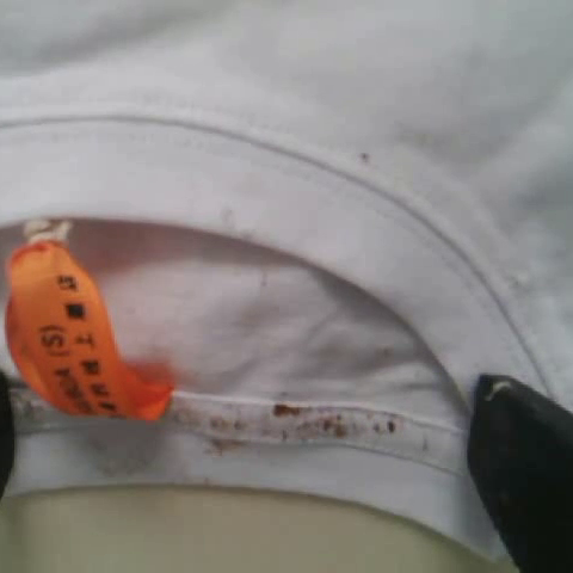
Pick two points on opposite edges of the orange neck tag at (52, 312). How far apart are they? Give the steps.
Physical size: about 3.5 cm
Endpoints: (11, 253), (126, 418)
Size in the image = sqrt((126 - 11)^2 + (418 - 253)^2) = 201 px
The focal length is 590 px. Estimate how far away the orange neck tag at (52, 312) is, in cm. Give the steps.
Depth = focal length * physical size / size in the image = 590 * 3.5 / 201 = 10.3 cm
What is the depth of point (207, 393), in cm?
11.8
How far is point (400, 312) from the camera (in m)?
0.111
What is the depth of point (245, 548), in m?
0.137
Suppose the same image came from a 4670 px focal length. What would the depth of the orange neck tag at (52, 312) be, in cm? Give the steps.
Depth = focal length * physical size / size in the image = 4670 * 3.5 / 201 = 81.3 cm
